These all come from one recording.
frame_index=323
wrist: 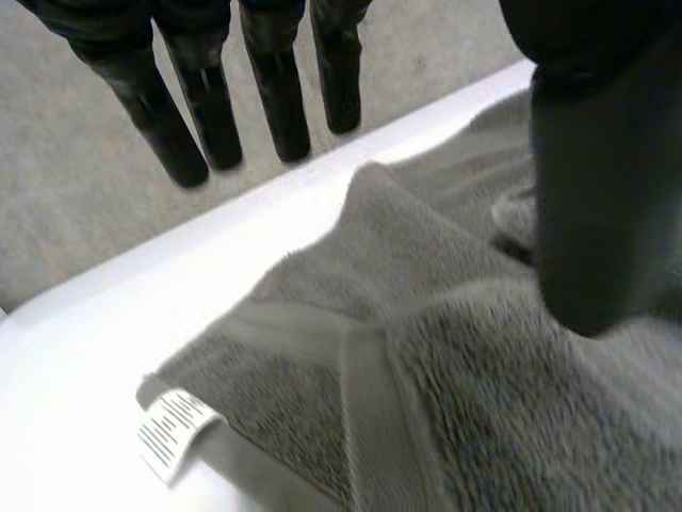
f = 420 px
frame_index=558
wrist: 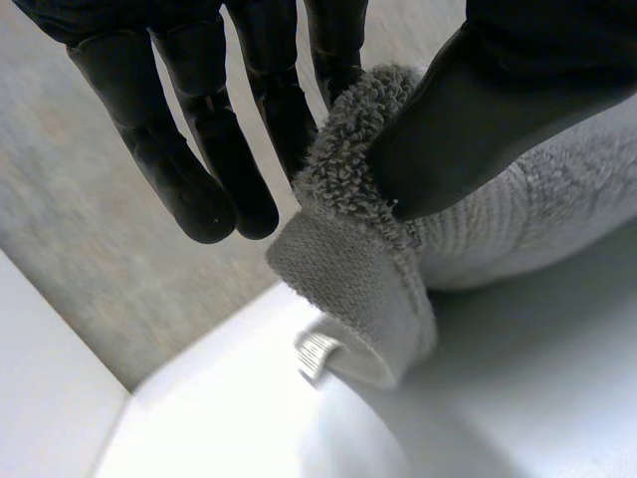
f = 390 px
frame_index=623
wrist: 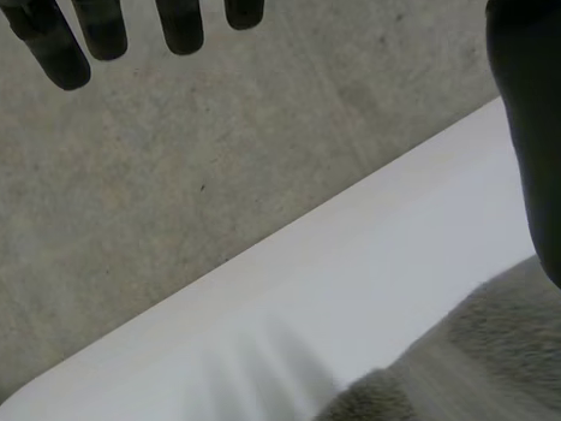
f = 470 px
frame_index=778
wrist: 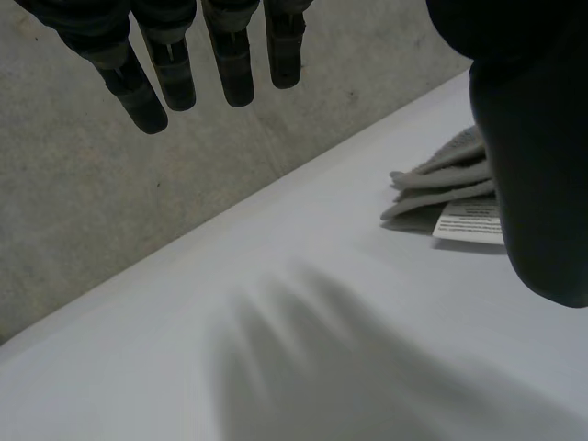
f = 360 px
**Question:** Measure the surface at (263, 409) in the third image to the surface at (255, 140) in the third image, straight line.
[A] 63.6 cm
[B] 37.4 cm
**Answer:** B

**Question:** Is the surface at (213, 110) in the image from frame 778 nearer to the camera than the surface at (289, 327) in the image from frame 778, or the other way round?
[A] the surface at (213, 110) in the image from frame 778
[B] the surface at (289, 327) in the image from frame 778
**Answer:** B

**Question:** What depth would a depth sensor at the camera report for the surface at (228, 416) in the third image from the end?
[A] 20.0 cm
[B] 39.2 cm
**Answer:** B

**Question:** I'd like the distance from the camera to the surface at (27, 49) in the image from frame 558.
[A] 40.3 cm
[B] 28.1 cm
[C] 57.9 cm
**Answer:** C

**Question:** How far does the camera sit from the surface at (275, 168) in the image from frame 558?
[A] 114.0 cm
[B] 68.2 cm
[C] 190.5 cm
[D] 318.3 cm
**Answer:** B

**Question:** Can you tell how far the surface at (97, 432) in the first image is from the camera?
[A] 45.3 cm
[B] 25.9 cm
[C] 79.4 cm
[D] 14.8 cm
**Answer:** B

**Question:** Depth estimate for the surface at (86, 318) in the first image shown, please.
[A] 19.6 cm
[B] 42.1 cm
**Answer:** B

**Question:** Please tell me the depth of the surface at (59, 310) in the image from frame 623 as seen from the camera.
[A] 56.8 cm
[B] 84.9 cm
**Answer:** A

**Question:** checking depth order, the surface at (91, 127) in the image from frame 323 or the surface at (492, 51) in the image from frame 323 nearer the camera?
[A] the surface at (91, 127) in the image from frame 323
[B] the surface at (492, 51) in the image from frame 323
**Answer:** A

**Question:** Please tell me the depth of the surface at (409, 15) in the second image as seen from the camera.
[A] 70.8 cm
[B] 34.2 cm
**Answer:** A

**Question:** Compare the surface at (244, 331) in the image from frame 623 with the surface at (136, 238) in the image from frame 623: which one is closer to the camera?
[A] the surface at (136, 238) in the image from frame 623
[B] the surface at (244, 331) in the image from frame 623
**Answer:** B

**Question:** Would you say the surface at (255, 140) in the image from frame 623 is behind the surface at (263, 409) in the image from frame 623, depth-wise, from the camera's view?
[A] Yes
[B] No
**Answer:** A

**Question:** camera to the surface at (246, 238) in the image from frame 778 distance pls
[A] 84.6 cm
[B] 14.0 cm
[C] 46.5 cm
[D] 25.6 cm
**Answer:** C

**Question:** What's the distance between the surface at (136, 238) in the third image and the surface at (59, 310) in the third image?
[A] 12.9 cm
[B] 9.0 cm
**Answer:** A

